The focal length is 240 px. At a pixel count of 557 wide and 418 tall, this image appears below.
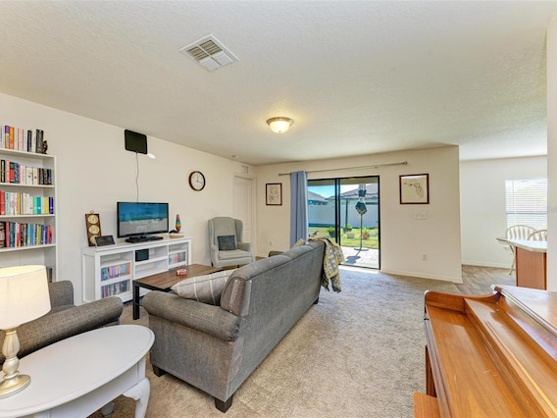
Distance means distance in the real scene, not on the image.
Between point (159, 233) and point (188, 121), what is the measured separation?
5.71 ft

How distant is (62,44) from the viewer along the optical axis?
1.51 metres

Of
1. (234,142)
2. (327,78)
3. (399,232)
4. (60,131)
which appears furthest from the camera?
(399,232)

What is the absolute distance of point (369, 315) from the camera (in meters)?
2.85

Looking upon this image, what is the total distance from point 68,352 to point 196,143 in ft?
11.1

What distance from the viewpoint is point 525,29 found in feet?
4.98

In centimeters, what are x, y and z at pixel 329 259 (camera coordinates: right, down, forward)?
(61, 61, 296)

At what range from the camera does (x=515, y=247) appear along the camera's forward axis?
3.22m

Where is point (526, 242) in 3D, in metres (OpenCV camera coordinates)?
(2.78, 0.38, 2.86)

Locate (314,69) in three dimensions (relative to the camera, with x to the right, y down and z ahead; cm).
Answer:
(27, -107, 186)

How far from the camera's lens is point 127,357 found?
3.62ft

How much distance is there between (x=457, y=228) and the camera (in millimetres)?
4148

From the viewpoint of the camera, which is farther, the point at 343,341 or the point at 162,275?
the point at 162,275

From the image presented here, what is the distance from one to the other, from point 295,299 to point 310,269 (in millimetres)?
372

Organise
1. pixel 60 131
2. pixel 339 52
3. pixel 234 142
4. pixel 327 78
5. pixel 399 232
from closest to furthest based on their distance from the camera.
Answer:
1. pixel 339 52
2. pixel 327 78
3. pixel 60 131
4. pixel 234 142
5. pixel 399 232

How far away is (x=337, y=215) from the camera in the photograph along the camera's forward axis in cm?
523

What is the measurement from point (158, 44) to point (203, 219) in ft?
10.9

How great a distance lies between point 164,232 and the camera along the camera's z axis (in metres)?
3.65

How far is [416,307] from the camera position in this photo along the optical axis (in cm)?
306

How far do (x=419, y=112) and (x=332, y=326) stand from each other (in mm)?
2507

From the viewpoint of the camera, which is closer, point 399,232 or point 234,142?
point 234,142

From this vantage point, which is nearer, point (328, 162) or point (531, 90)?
point (531, 90)

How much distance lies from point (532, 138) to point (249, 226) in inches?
204
